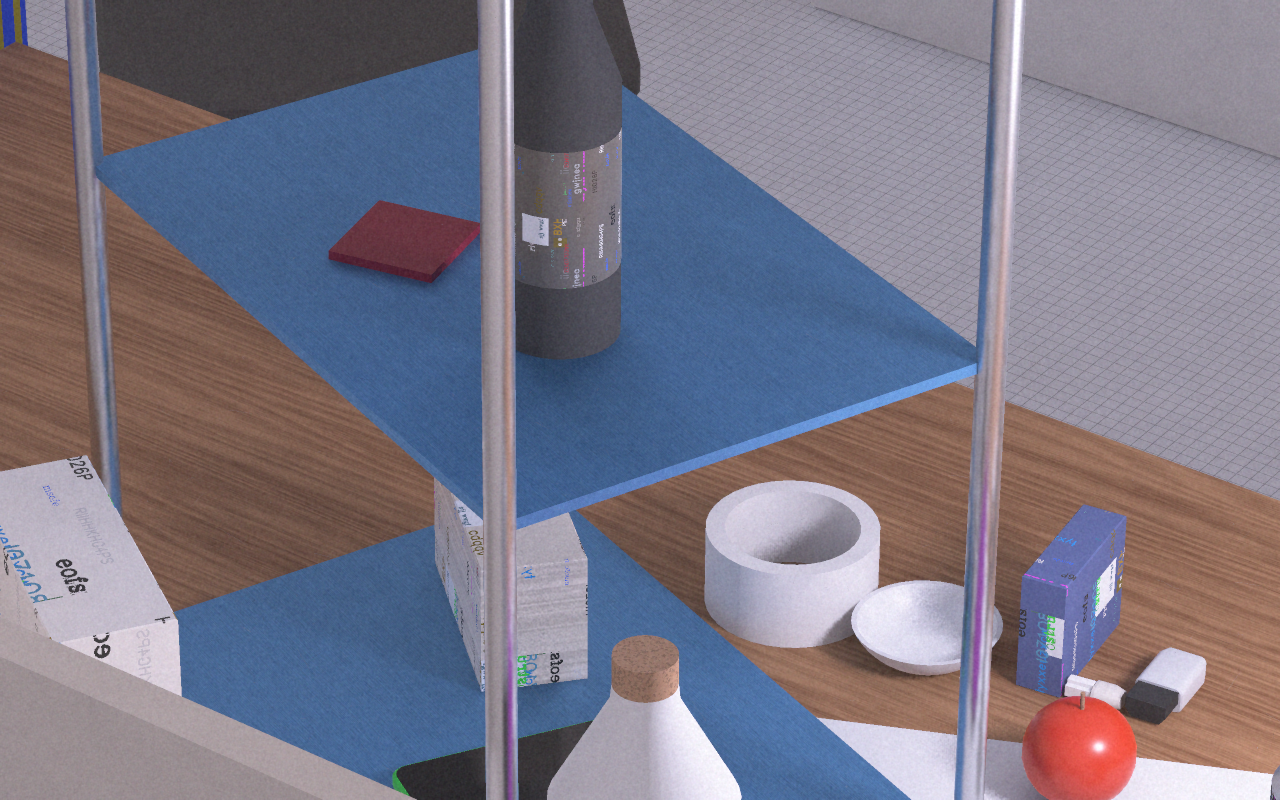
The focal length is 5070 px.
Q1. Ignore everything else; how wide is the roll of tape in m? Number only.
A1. 0.10

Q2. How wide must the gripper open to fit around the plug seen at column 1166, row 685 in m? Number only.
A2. 0.03

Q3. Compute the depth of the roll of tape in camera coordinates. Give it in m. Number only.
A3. 2.87

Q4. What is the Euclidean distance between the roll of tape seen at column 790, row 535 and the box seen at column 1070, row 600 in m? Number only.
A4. 0.20

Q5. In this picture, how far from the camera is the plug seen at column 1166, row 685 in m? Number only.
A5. 2.75

